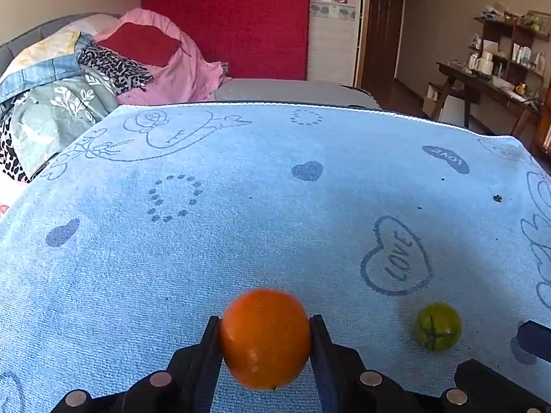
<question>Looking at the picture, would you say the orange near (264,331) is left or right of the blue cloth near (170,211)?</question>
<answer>Right.</answer>
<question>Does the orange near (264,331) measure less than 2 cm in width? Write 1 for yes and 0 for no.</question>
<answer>0</answer>
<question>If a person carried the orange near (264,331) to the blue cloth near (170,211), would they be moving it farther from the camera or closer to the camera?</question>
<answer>Farther.</answer>
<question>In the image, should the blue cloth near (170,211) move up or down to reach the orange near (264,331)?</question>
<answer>Down.</answer>
